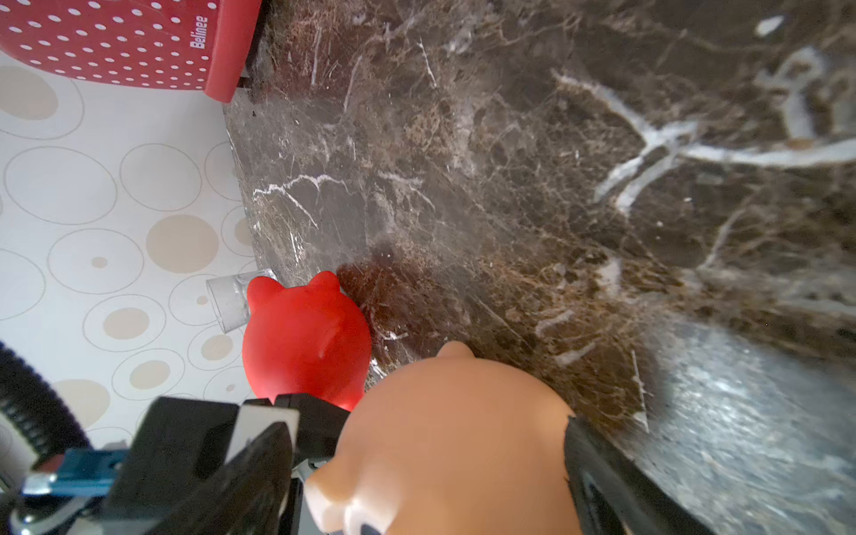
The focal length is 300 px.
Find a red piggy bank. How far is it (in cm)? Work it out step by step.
Pixel: (307, 339)
Opposite edges: (244, 333), (370, 343)
Apparent size = √((370 − 244)² + (343 − 333)²) = 126 px
Actual size ≈ 10.3 cm
Distance from the camera = focal length × actual size ÷ apparent size = 300 × 10.3 ÷ 126 = 24.5 cm
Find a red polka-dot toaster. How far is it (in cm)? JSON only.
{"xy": [167, 43], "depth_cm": 27.2}
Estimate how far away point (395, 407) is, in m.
0.128
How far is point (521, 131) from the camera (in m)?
0.132
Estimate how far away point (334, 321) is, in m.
0.242
